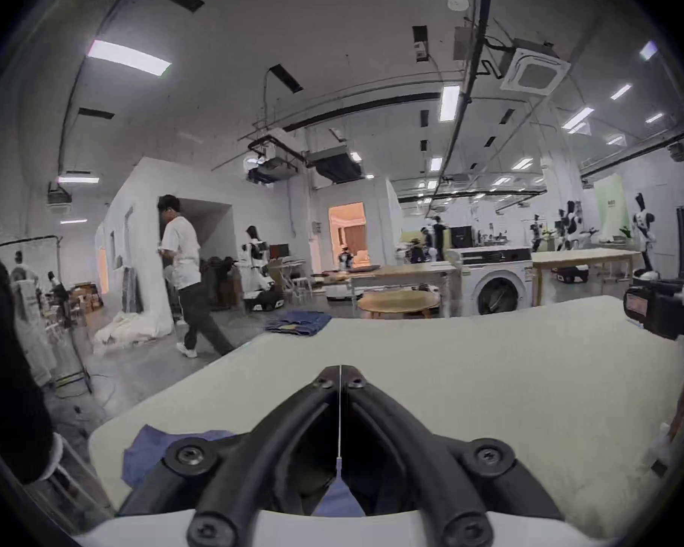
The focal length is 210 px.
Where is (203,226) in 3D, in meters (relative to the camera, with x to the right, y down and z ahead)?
(-3.633, -1.255, 4.813)

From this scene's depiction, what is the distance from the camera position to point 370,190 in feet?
20.143

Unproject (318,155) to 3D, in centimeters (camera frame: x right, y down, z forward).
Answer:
(-57.6, -301.3, 491.1)

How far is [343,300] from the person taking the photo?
13.159ft

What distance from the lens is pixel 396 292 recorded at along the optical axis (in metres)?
2.210

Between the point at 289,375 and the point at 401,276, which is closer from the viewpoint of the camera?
the point at 289,375

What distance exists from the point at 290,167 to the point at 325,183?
5.402 ft

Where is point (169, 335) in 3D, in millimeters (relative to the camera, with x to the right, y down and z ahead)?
(-2827, 1037, 2685)

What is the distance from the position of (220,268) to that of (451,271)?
13.788 ft

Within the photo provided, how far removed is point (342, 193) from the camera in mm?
6411

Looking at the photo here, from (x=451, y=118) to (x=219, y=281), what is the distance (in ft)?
19.221

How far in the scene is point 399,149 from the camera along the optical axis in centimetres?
775.8

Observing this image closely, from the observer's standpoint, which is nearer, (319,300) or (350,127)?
(319,300)

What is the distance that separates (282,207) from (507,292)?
20.390 feet

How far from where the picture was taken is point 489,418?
295mm

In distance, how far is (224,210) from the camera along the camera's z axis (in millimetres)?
4527

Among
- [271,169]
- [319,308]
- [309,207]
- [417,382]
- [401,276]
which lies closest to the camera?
[417,382]

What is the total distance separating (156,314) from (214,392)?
3.345m

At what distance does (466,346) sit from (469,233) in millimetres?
7817

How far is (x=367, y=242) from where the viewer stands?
20.960ft

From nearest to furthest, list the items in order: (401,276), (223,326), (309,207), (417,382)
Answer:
(417,382), (401,276), (223,326), (309,207)

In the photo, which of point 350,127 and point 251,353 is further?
point 350,127

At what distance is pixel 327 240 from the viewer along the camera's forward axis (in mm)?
6756
